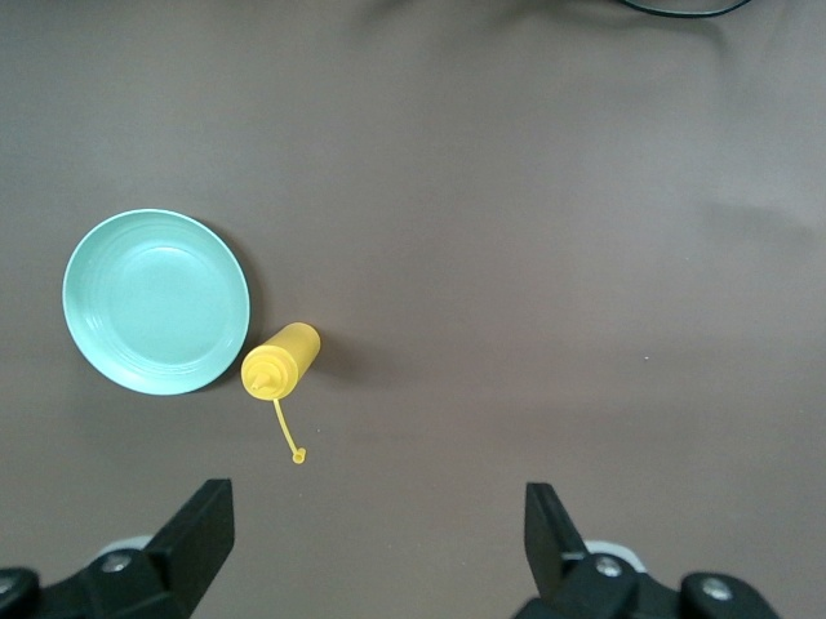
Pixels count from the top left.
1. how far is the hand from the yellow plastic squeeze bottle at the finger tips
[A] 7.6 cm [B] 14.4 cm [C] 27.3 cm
[C] 27.3 cm
